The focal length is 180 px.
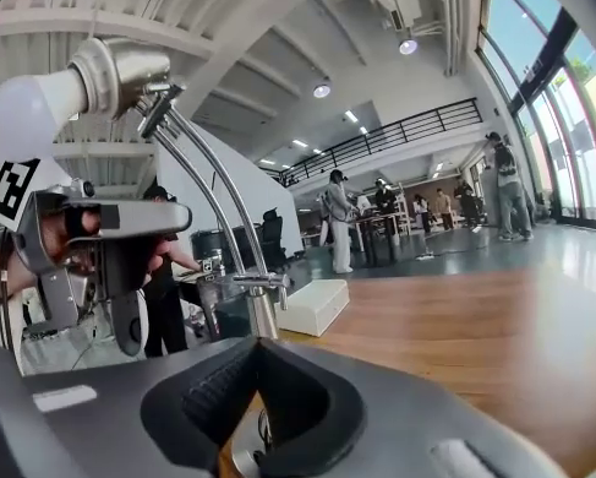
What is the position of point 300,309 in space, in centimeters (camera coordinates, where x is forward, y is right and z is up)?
(49.6, 1.0, -19.5)

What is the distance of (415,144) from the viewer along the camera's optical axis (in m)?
4.814

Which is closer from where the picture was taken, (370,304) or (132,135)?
(370,304)

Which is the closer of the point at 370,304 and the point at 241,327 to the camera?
the point at 370,304

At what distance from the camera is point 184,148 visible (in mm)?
2445

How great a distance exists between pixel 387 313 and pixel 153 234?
1.962ft

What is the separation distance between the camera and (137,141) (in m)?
1.989

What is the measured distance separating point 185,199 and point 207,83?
1538 millimetres

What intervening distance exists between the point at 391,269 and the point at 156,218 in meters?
2.948

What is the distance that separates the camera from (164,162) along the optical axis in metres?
2.004

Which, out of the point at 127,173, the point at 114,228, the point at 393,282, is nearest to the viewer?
the point at 114,228

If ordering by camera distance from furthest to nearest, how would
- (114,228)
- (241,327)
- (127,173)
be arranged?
(127,173) → (241,327) → (114,228)

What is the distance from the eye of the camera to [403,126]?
16.756 ft

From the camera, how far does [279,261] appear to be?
8.104 feet

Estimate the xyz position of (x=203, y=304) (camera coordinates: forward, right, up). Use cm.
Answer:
(99.2, -56.7, -40.5)

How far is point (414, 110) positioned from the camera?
4.775 meters

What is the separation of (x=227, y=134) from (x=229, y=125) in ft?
1.274

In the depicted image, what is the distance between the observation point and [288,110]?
263.85 inches

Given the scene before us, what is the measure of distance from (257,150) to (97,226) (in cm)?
858.0

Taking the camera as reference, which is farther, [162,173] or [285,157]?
[285,157]

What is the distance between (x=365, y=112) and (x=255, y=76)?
4080mm

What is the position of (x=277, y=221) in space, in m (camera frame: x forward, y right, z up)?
(2.665, -0.299, 0.260)

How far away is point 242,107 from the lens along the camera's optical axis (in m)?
5.625
